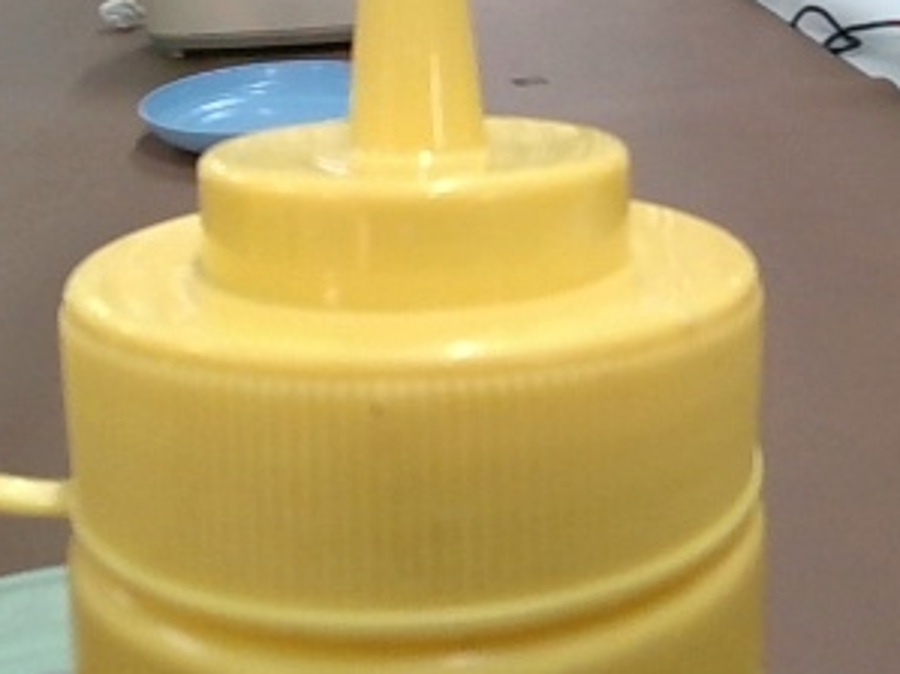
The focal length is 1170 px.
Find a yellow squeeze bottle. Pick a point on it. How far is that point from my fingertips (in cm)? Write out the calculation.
Where the fingertips would meet: at (469, 609), depth: about 16.4 cm
Yellow squeeze bottle: at (413, 404), depth: about 7.3 cm
Forward = object depth - fingertip depth = 7.3 - 16.4 = -9.1 cm
Right of the fingertips: about 0.2 cm
Down from the fingertips: about -4.6 cm
Total distance = sqrt(forward^2 + right^2 + down^2) = sqrt((-9.1)^2 + 0.2^2 + (-4.6)^2) = 10.2 cm
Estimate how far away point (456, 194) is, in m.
0.081
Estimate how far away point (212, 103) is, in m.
0.893
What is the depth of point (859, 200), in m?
0.709
